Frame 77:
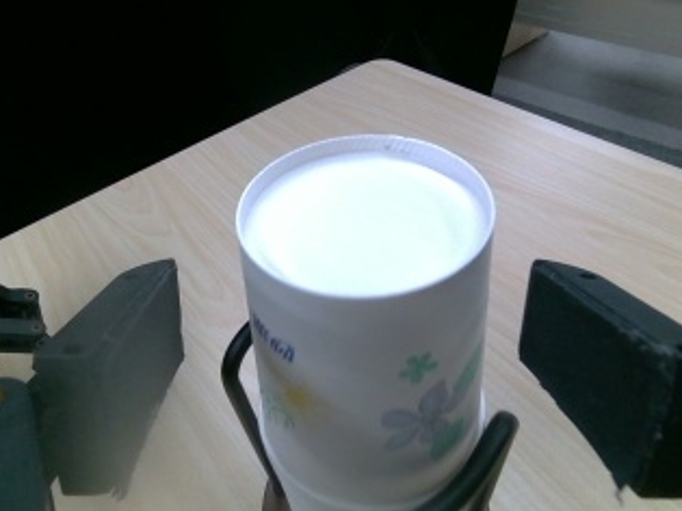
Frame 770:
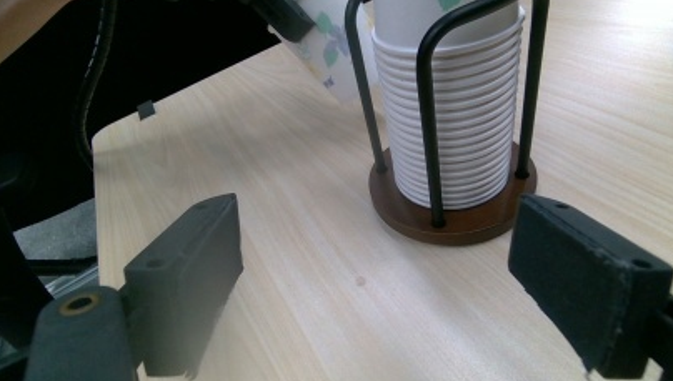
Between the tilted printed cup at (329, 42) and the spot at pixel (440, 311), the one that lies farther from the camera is the tilted printed cup at (329, 42).
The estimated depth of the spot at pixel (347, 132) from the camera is 324 mm.
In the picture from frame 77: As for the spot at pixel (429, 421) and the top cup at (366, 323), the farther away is the spot at pixel (429, 421).
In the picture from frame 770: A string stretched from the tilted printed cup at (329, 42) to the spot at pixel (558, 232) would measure 215 mm.
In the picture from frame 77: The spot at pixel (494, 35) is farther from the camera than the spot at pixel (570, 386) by 1289 mm.
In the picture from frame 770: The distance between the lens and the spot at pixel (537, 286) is 86 mm.
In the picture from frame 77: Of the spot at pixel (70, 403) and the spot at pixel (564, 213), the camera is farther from the spot at pixel (564, 213).
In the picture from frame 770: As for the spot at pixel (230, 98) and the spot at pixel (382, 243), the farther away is the spot at pixel (230, 98).
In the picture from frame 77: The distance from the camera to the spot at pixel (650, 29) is 1412 mm.
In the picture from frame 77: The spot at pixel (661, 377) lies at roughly 68 mm from the camera.
